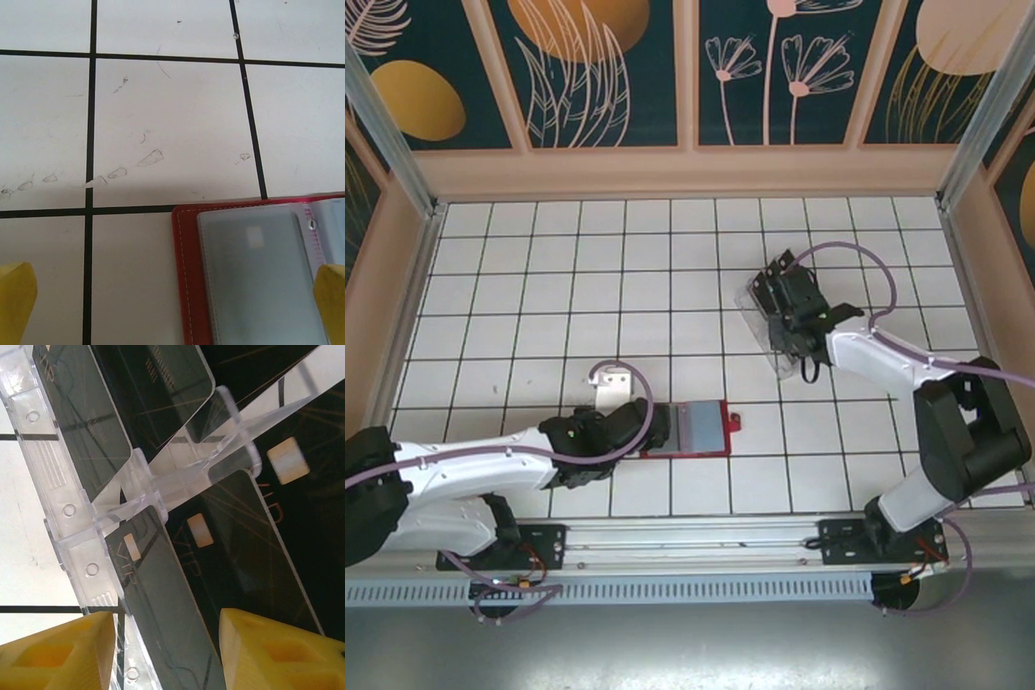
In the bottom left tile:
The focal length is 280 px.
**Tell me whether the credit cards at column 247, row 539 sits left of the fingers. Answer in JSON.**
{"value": false}

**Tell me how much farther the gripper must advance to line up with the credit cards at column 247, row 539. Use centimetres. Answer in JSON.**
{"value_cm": 0.6}

